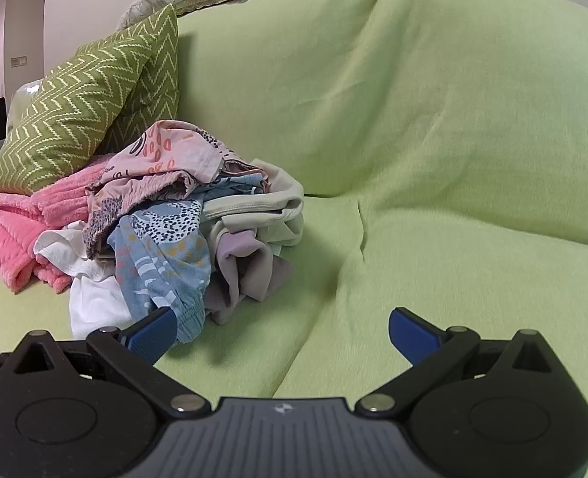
| the point at x=108, y=322 camera range | 26.5 centimeters |
| the point at x=218, y=91 camera range | 58.6 centimeters |
| the point at x=529, y=108 camera range | 34.6 centimeters |
